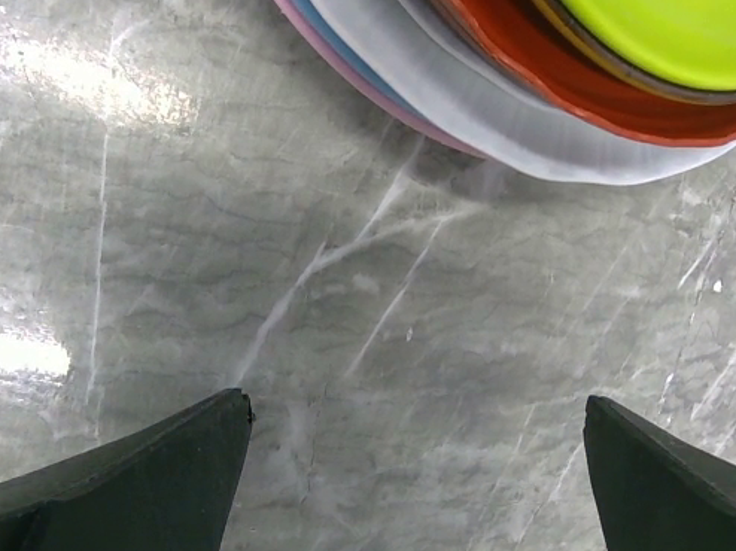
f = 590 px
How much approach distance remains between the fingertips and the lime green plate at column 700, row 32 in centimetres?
4.5 centimetres
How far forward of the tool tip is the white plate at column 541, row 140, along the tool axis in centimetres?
4.8 centimetres
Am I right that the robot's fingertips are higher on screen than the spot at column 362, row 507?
yes
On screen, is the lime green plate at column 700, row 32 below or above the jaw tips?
above
